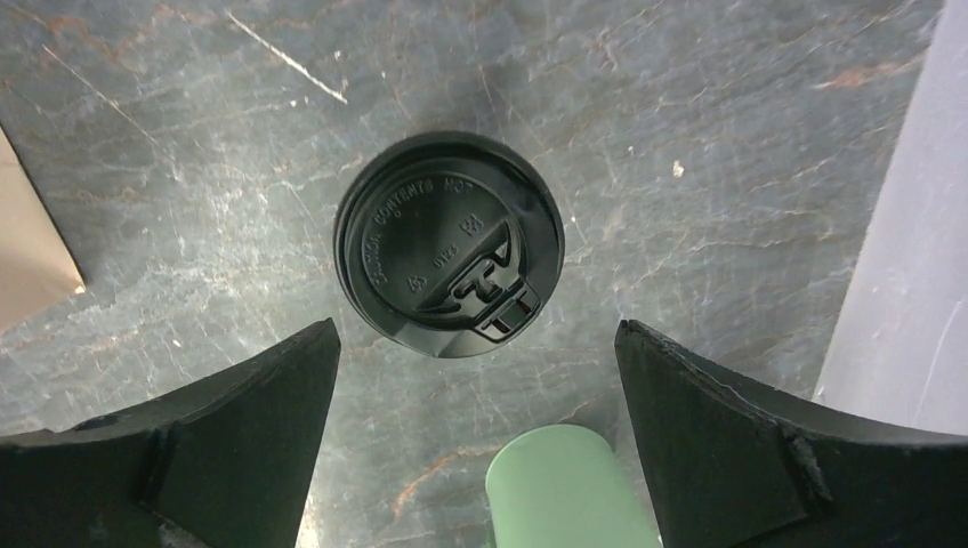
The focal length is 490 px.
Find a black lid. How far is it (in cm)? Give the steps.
Position in the image: (449, 244)
Endpoints: (355, 180), (542, 305)
Size in pixels = √((542 - 355)² + (305 - 180)²) = 225 px
Actual size ≈ 8.3 cm
Distance = focal length × actual size / size in pixels = 490 × 8.3 / 225 = 18.1 cm
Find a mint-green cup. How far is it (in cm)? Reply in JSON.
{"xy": [563, 499], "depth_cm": 31.5}
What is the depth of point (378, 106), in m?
0.270
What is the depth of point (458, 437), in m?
0.369
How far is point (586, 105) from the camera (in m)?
0.283
